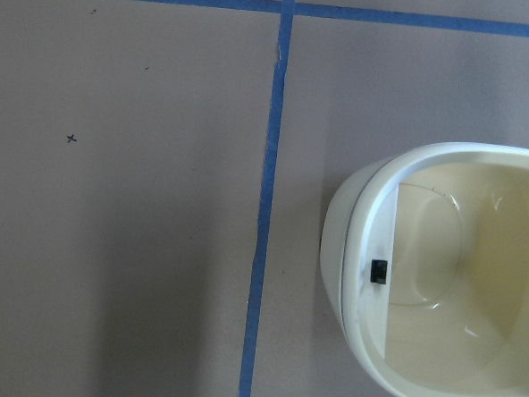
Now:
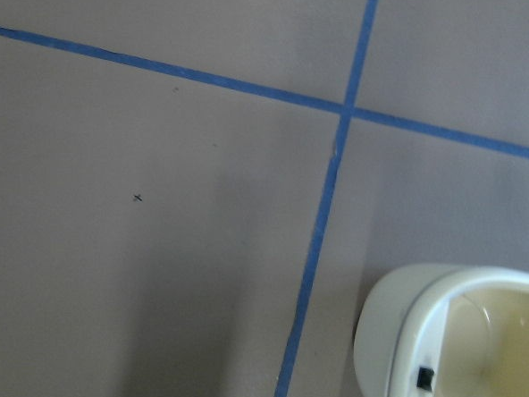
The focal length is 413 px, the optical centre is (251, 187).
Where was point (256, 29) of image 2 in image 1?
out of view
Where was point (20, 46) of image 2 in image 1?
out of view
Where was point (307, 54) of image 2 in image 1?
out of view
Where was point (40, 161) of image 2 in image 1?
out of view
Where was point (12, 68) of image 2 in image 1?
out of view
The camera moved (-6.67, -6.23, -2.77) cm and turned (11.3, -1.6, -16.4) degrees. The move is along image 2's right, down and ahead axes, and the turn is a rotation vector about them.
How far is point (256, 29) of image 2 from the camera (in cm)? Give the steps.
In image 1: out of view, so can't triangulate
Depth by eye ≈ 41.9 cm
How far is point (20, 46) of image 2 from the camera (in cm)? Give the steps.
In image 1: out of view, so can't triangulate
Depth by eye ≈ 42.1 cm
